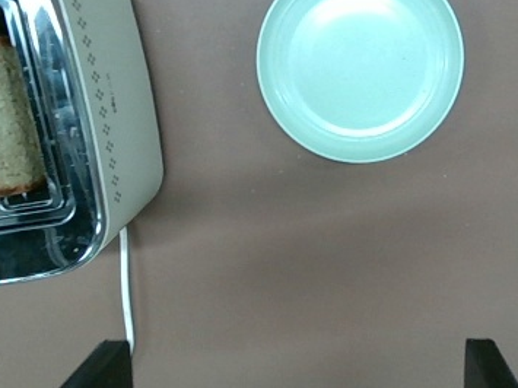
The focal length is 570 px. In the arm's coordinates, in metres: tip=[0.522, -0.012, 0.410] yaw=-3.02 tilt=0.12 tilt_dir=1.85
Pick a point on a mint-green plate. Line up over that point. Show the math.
Mint-green plate: at (361, 60)
Where the gripper would land: (317, 115)
Gap right in the picture ≈ 0.045 m
Gap up in the picture ≈ 0.054 m
Picture right, in the arm's axes = (cos(yaw), sin(yaw)) = (cos(-3.02), sin(-3.02)) = (-0.993, -0.121)
Picture up, in the arm's axes = (-sin(yaw), cos(yaw)) = (0.121, -0.993)
Move = gap right × picture right + gap up × picture up = 0.045 × (-0.993, -0.121) + 0.054 × (0.121, -0.993) = (-0.038, -0.059) m
New position = tip + move = (0.522, -0.012) + (-0.038, -0.059) = (0.484, -0.071) m
Distance to move = √((-0.038)² + (-0.059)²) = 0.070 m
Already lined up (within 0.02 m)? 0.070 ≥ 0.02, so no
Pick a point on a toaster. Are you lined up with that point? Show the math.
Toaster: at (105, 95)
Where the gripper would land: (317, 115)
Gap right in the picture ≈ -0.158 m
Gap up in the picture ≈ 0.042 m
Picture right, in the arm's axes = (cos(yaw), sin(yaw)) = (cos(-3.02), sin(-3.02)) = (-0.993, -0.121)
Picture up, in the arm's axes = (-sin(yaw), cos(yaw)) = (0.121, -0.993)
Move = gap right × picture right + gap up × picture up = -0.158 × (-0.993, -0.121) + 0.042 × (0.121, -0.993) = (0.162, -0.023) m
New position = tip + move = (0.522, -0.012) + (0.162, -0.023) = (0.684, -0.035) m
Distance to move = √(0.162² + (-0.023)²) = 0.164 m
Lined up (within 0.02 m)? 0.164 ≥ 0.02, so no
